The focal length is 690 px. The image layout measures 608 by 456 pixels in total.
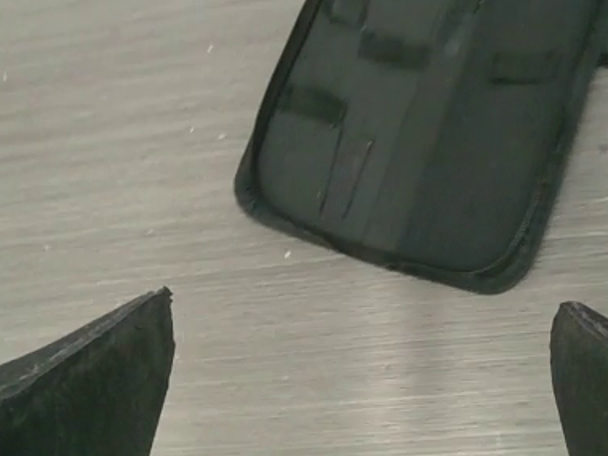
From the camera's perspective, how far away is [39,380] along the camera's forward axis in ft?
0.317

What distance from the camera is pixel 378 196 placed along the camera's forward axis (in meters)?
0.409

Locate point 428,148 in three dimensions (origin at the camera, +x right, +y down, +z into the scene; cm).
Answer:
(7.5, -4.8, 40.9)

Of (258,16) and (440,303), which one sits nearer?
(440,303)

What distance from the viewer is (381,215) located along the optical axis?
0.405 metres

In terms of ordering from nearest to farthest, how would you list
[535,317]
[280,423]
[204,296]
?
[535,317]
[280,423]
[204,296]

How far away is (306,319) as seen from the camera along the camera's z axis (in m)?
0.412

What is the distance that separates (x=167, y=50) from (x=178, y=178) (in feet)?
0.301

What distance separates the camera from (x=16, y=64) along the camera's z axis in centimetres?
50.8

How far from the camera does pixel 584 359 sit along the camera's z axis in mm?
115

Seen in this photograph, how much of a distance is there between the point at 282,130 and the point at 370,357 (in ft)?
0.478

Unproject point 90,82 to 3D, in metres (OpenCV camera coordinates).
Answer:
(-0.145, -0.100, 0.489)

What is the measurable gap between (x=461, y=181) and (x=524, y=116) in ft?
0.163

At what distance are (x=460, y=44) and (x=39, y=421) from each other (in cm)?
37.4

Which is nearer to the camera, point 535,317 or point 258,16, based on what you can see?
point 535,317

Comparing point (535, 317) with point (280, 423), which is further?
point (280, 423)

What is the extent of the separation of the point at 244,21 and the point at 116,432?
386 mm

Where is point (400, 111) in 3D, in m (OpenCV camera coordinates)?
(0.060, -0.071, 0.419)

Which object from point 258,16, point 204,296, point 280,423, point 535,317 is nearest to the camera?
point 535,317

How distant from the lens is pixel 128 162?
0.467 m

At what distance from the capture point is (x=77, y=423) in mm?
106

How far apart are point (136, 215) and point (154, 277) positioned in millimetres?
44

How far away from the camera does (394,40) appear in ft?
1.399
